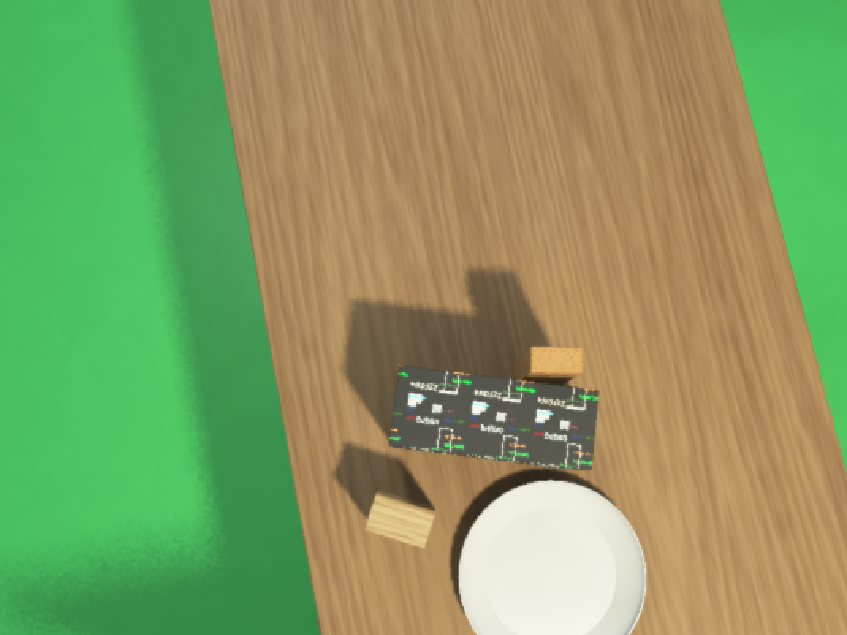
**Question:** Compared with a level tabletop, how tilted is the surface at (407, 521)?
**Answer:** 0 deg

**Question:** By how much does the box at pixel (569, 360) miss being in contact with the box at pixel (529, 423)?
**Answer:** 0.007m

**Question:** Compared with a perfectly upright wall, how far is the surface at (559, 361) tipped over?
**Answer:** 90 deg

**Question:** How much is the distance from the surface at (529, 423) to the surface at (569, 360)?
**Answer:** 0.077m

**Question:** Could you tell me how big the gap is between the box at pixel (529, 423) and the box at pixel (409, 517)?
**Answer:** 0.050m

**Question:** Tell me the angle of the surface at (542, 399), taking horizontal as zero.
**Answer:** 0 deg

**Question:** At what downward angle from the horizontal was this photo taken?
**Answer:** 81 deg

